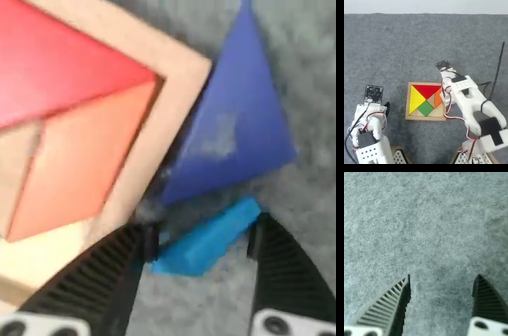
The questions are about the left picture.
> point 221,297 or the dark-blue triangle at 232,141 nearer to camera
the dark-blue triangle at 232,141
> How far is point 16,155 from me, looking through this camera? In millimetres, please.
99 millimetres
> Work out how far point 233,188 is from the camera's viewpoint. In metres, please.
0.113 metres
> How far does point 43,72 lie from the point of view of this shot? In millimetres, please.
88 millimetres
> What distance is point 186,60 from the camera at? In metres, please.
0.087 metres
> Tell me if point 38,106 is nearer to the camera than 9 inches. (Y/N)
Y
